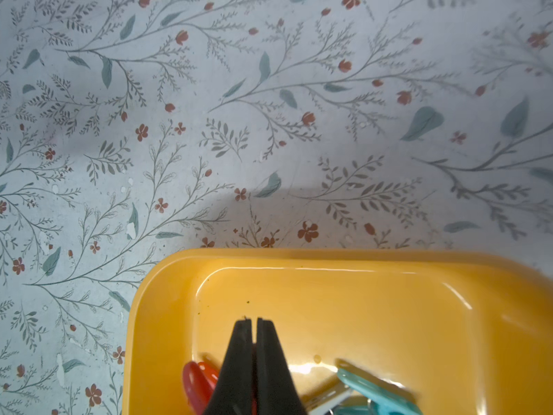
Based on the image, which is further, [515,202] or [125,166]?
[125,166]

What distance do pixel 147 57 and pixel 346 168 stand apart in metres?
0.247

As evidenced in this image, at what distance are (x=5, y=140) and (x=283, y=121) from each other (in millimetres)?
364

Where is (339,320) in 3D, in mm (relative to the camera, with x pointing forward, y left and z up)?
(189, -48, -83)

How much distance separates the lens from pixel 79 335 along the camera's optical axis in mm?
225

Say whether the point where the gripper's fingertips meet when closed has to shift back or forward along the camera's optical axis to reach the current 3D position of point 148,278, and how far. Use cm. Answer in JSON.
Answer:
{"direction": "forward", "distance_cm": 5.4}

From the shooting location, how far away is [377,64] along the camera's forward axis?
0.687 ft

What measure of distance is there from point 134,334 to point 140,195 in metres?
0.135

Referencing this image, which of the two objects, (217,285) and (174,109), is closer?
(217,285)

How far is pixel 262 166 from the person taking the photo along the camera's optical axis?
21.6 cm

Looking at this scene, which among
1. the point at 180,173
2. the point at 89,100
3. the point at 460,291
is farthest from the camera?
the point at 89,100

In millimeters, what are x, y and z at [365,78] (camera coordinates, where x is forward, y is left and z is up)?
(210, -77, 105)

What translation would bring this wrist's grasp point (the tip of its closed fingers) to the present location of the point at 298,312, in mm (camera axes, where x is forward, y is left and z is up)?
(98, -26, -31)

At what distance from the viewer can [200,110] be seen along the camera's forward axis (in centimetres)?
23.2

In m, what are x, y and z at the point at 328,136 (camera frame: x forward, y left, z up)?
(0.210, -0.045, 0.059)

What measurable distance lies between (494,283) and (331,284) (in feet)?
0.326

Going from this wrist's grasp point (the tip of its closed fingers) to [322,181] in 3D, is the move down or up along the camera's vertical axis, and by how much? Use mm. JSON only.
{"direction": "up", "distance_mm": 70}

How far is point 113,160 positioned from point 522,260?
36.9 cm

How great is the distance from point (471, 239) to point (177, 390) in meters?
0.253

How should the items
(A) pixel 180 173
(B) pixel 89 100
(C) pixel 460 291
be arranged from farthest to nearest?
1. (B) pixel 89 100
2. (A) pixel 180 173
3. (C) pixel 460 291

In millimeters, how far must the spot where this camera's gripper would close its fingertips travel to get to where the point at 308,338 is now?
112

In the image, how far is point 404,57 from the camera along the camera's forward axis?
206mm

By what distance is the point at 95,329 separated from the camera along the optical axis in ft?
0.733

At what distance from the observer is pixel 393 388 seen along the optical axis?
0.597 feet

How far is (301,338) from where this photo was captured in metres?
0.191

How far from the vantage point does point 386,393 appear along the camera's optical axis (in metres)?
0.176

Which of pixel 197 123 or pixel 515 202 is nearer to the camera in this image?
pixel 515 202
